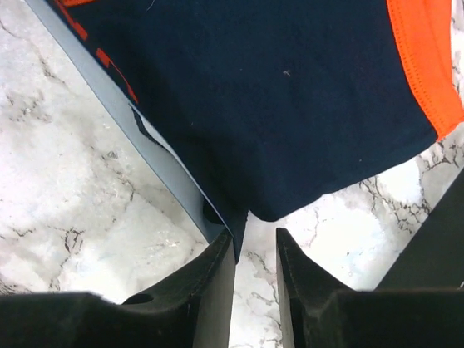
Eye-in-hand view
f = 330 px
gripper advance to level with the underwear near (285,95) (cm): 4.8
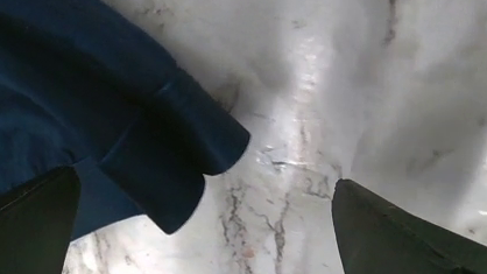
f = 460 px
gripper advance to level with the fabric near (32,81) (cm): 3.6
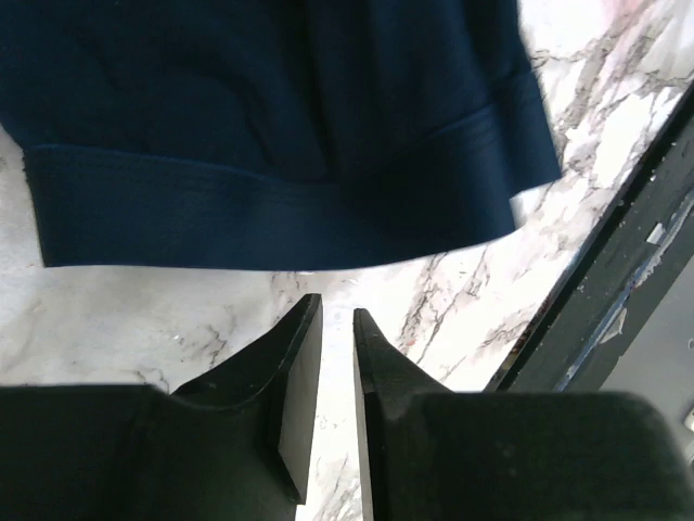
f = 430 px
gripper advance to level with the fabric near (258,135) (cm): 3.8
